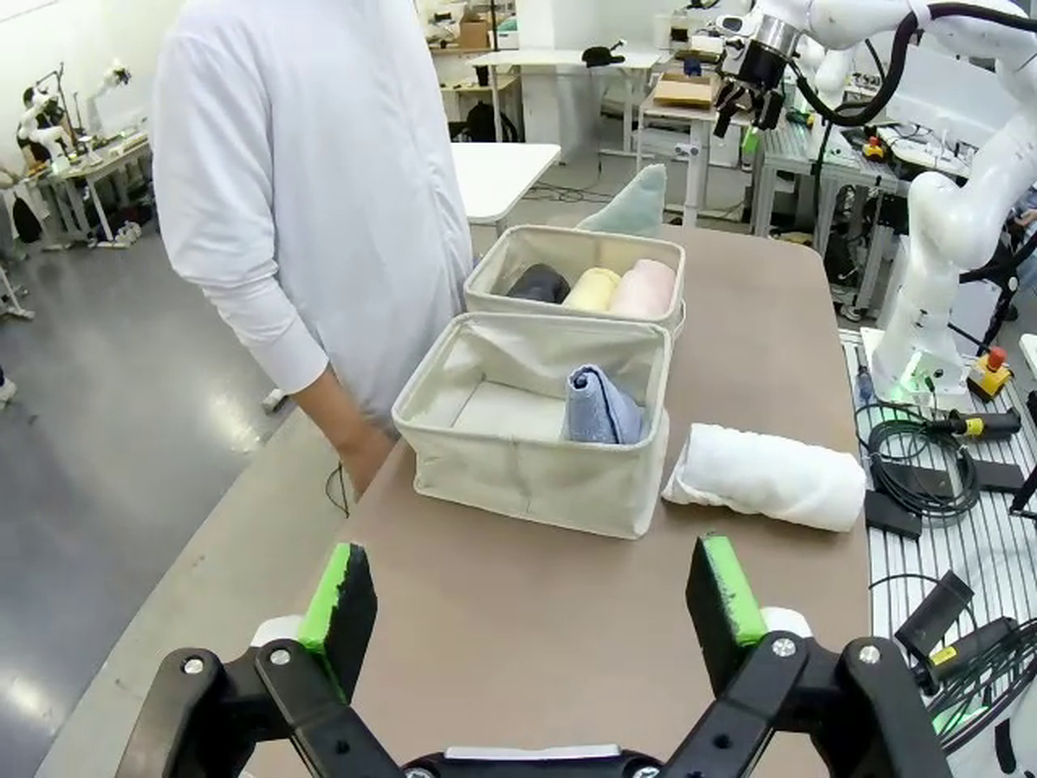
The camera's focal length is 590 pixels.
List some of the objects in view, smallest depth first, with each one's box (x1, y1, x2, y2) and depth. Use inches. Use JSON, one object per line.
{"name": "blue rolled cloth", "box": [565, 365, 643, 444], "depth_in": 20.9}
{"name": "white rolled towel", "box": [663, 425, 865, 532], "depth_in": 22.7}
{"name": "beige fabric storage basket", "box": [394, 313, 671, 538], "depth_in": 30.4}
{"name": "pink rolled towel", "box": [609, 259, 676, 319], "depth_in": 31.7}
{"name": "yellow rolled towel", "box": [562, 267, 621, 313], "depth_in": 32.8}
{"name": "dark gray rolled cloth", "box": [506, 264, 570, 305], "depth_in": 34.6}
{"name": "beige fabric storage basket", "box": [465, 225, 685, 339], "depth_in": 35.8}
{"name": "light green cloth", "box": [577, 164, 668, 238], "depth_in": 38.4}
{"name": "white table", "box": [452, 143, 561, 235], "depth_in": 58.6}
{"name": "white table", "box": [753, 120, 903, 311], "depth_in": 79.2}
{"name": "cardboard box", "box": [655, 73, 718, 109], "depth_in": 80.5}
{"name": "white table", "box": [468, 49, 663, 154], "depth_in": 115.8}
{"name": "white table", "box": [39, 133, 151, 248], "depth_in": 131.0}
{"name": "cardboard box", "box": [457, 21, 489, 49], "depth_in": 143.0}

